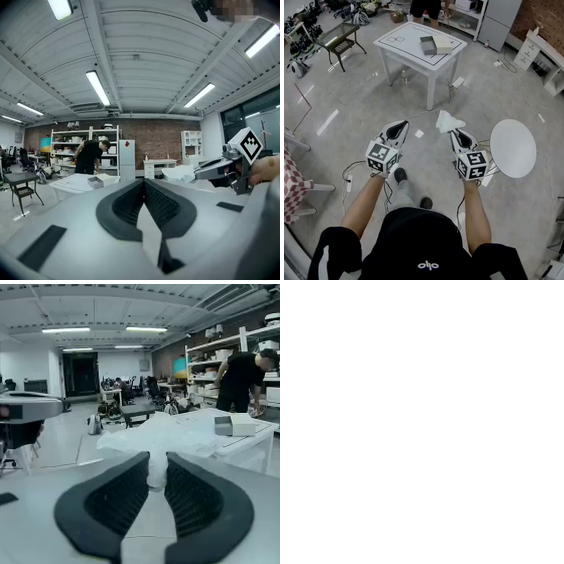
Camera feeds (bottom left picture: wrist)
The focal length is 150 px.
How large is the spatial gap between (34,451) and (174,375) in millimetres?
4778

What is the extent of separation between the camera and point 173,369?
529.9cm

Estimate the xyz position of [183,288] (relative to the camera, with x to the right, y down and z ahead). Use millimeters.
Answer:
(791, -2524, 2053)

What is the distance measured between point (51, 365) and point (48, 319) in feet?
6.887

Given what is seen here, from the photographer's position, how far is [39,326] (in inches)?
134.61

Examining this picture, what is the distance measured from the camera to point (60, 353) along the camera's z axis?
5.526 m

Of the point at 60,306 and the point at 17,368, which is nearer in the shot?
the point at 60,306

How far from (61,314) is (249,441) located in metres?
4.396

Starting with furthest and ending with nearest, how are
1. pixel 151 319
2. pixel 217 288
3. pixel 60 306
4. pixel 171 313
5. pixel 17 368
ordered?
pixel 17 368 → pixel 151 319 → pixel 171 313 → pixel 60 306 → pixel 217 288

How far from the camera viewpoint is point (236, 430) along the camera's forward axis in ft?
2.792

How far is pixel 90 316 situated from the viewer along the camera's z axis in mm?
3316

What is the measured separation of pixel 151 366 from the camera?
6.112 m

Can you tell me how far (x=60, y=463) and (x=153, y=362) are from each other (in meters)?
5.200

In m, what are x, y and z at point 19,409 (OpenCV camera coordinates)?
(-0.157, -0.010, 0.177)

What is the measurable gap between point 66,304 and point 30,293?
951 mm

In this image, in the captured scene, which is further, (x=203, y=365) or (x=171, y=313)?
(x=203, y=365)

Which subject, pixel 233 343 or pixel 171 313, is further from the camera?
pixel 171 313

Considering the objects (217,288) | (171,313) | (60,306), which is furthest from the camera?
(171,313)

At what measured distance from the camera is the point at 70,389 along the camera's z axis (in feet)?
19.682

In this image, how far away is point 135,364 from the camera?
5.924 m

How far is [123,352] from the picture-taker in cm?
569.9

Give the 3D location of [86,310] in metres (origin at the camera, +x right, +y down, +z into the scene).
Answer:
(-1.378, -2.620, 2.942)

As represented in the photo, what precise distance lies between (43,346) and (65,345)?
86.4 centimetres
